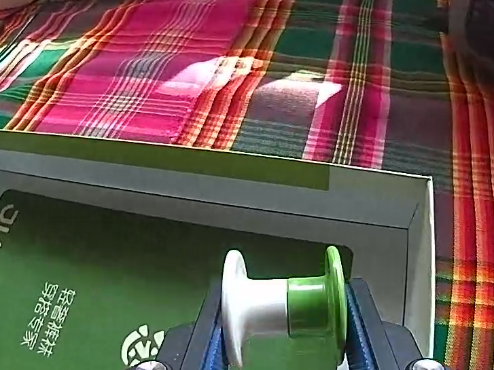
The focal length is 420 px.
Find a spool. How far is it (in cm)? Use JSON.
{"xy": [295, 305], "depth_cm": 10.2}
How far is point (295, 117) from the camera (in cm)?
22.0
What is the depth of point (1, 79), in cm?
26.7
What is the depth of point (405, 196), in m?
0.153
